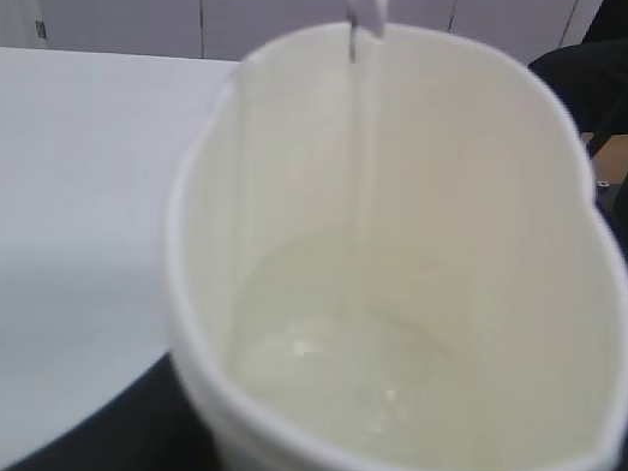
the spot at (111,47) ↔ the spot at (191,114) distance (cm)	120
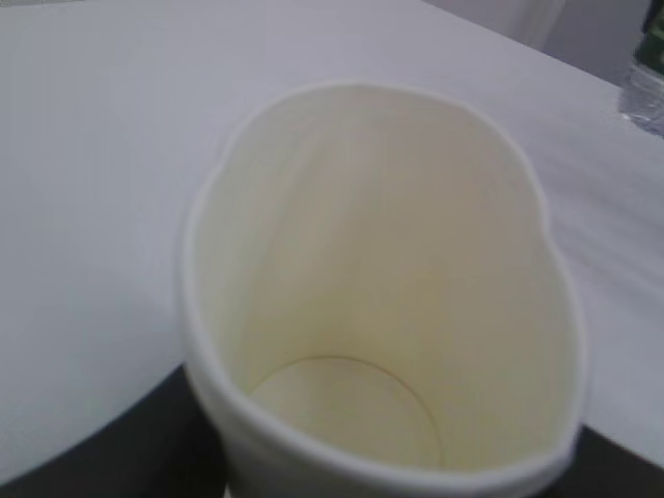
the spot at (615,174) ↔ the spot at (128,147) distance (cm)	34
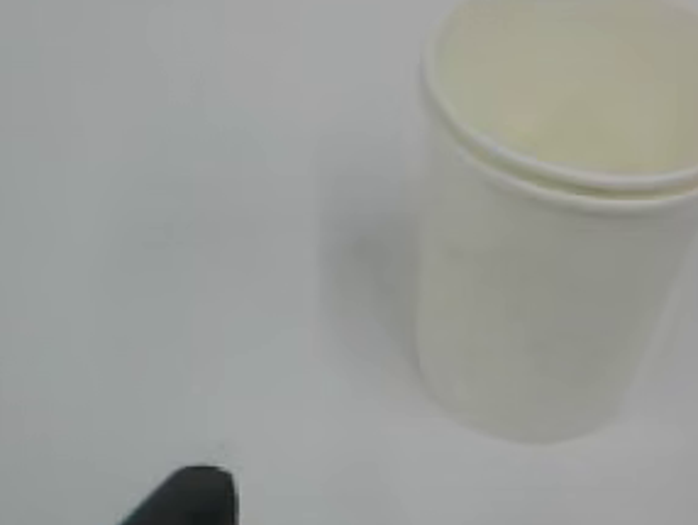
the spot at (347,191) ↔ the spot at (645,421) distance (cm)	11
